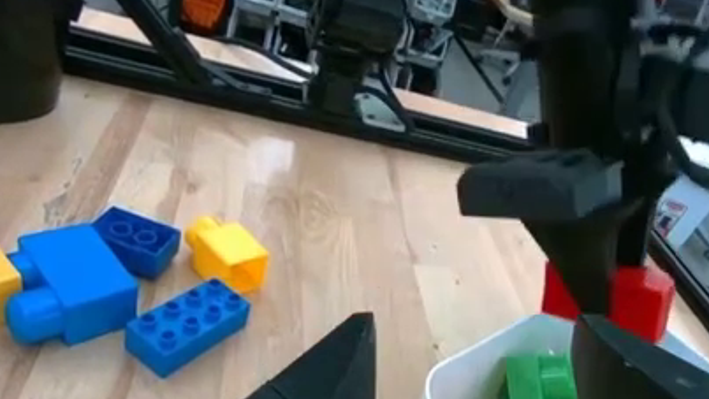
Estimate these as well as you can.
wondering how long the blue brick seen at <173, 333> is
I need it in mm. 64 mm
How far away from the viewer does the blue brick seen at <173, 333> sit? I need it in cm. 31.4 cm
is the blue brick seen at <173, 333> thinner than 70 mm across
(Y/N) Y
